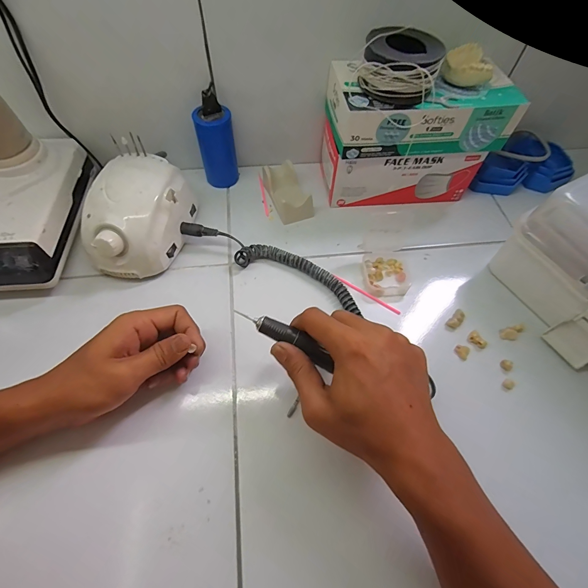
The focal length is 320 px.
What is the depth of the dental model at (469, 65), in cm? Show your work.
Endpoints: (441, 67), (493, 67)
Physical span ≈ 6.2 cm
Apparent span = 493 − 441 = 52 px
Distance = focal length × physical span ÷ apparent span = 320 × 6.2 ÷ 52 = 38.2 cm
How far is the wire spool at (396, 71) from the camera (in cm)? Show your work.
Endpoints: (359, 68), (440, 68)
Physical span ≈ 9.0 cm
Apparent span = 440 − 359 = 81 px
Distance = focal length × physical span ÷ apparent span = 320 × 9.0 ÷ 81 = 35.6 cm
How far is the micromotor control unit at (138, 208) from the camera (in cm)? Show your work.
Endpoints: (141, 153), (140, 279)
Physical span ≈ 15.8 cm
Apparent span = √((141 − 140)² + (279 − 153)²) = 126 px
Distance = focal length × physical span ÷ apparent span = 320 × 15.8 ÷ 126 = 40.1 cm
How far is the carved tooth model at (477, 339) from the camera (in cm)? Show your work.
Endpoints: (468, 334), (486, 346)
Physical span ≈ 2.5 cm
Apparent span = √((486 − 468)² + (346 − 334)²) = 22 px
Distance = focal length × physical span ÷ apparent span = 320 × 2.5 ÷ 22 = 36.4 cm
